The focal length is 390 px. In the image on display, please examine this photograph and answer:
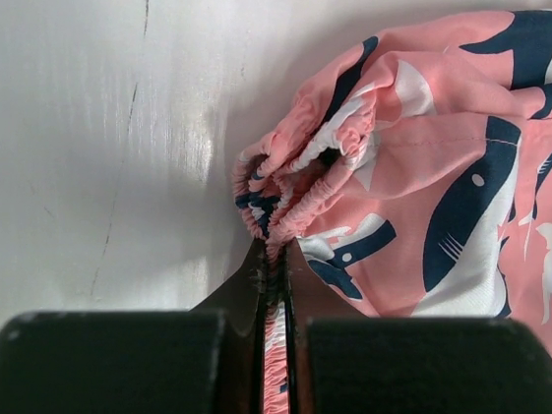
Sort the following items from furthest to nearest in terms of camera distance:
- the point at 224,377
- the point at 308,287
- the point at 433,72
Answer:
1. the point at 433,72
2. the point at 308,287
3. the point at 224,377

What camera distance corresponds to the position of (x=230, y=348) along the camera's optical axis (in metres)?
0.038

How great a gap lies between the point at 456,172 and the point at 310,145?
5.4cm

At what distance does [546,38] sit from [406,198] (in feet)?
0.291

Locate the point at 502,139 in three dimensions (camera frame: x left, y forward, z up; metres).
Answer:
(-0.074, 0.121, 0.022)

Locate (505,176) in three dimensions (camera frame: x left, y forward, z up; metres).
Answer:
(-0.076, 0.125, 0.010)

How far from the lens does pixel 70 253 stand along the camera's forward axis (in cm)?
12.5

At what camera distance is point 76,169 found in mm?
117

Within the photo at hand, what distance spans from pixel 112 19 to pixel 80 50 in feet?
0.043

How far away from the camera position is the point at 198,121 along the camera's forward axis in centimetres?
13.0

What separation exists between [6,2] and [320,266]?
0.121 meters

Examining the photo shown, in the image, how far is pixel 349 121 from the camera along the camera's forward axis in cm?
11.2

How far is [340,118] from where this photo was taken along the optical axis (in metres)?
0.112

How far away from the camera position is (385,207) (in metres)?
0.140

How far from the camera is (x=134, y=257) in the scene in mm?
137

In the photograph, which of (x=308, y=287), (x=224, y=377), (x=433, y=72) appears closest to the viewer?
(x=224, y=377)

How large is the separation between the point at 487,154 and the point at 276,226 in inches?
2.89

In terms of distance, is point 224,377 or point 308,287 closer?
point 224,377

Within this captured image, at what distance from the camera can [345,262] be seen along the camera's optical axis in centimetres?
14.7

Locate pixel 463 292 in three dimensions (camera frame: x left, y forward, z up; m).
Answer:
(-0.067, 0.135, -0.031)

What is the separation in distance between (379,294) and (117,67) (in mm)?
122

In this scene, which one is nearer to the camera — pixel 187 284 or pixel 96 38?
pixel 96 38

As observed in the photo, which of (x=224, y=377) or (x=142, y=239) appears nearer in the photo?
(x=224, y=377)
